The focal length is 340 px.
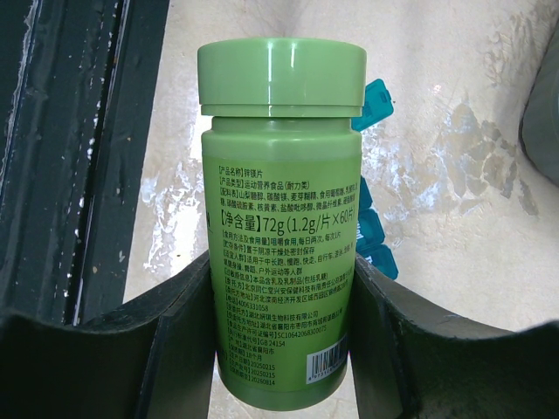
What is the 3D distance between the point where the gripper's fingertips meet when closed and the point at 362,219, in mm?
128

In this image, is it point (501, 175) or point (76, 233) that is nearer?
point (76, 233)

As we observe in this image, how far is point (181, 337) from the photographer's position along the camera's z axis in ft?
0.273

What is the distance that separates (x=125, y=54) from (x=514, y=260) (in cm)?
37.5

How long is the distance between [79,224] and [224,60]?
9.51 inches

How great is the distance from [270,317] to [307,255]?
0.022m

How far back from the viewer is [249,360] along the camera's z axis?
4.19 inches

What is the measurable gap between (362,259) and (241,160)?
0.063 metres

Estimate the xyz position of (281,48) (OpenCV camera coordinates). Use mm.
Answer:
(-1, -39, 80)

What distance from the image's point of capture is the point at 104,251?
11.28 inches

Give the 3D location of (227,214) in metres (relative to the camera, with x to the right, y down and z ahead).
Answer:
(-0.016, 0.000, 0.095)

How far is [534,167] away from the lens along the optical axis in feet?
0.980

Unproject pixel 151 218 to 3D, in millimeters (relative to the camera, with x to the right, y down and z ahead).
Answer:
(-108, 3, 276)

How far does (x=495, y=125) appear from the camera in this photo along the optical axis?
0.986ft

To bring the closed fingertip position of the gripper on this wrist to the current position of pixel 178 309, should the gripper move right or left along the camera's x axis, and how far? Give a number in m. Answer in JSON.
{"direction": "left", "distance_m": 0.025}

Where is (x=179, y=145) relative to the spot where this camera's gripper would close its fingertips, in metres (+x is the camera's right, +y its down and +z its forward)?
(-0.087, -0.075, 0.133)

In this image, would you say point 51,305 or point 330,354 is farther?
point 51,305

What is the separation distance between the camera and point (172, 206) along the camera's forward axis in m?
0.277

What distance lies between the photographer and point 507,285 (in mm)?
288

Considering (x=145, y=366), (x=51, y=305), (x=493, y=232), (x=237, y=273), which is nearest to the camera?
(x=145, y=366)

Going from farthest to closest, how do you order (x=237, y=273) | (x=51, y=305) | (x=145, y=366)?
1. (x=51, y=305)
2. (x=237, y=273)
3. (x=145, y=366)

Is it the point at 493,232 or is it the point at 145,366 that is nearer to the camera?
the point at 145,366

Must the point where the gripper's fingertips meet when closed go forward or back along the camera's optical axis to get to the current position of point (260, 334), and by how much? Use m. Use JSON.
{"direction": "back", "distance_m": 0.047}

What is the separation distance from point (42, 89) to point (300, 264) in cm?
29.2

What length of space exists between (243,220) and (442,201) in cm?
24.5

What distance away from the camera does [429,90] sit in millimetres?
300

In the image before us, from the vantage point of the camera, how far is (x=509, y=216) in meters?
0.293
